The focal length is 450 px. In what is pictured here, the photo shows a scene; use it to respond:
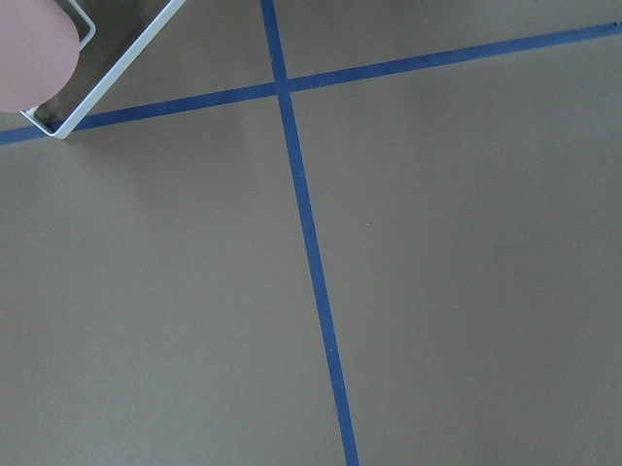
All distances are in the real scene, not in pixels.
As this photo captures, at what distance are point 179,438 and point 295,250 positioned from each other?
0.172 metres

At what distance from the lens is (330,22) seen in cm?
34.4

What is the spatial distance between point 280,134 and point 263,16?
9.0 cm

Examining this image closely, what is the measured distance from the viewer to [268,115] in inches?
13.59

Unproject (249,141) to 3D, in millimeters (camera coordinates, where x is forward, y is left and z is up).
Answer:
(345, 47, 72)

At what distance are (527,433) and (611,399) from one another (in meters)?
0.075

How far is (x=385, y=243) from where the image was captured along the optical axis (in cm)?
35.2

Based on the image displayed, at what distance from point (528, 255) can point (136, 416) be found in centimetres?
33.1

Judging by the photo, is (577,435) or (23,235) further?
(577,435)

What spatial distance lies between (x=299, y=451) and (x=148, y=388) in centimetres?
12.8

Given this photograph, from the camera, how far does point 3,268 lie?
0.341 meters

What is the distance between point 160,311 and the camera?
13.67 inches

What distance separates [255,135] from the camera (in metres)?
0.345

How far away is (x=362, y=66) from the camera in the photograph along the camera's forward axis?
0.346 metres

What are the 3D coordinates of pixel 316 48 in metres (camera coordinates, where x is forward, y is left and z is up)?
(0.344, -0.004, 0.143)

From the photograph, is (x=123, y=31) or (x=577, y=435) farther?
(x=577, y=435)

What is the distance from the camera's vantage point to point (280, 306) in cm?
35.1

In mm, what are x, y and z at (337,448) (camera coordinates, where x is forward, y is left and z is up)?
(357, -21, -168)

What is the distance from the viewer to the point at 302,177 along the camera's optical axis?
0.348 metres

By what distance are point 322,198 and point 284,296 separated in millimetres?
82
